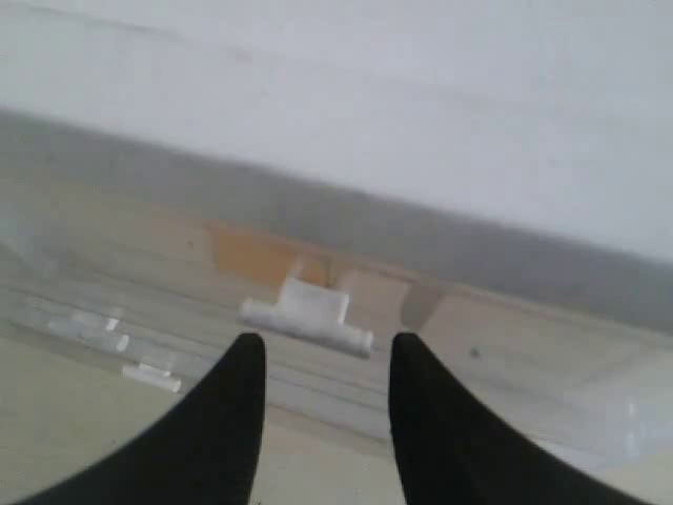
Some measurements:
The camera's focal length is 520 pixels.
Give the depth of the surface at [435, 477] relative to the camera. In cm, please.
Approximately 7.9 cm.
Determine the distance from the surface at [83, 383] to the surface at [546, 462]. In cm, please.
Approximately 27.6 cm.
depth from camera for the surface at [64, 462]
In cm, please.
Approximately 26.6 cm.
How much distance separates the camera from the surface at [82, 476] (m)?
Approximately 0.065 m.
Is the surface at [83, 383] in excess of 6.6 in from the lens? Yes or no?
Yes.
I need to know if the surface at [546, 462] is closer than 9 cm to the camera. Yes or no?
Yes.
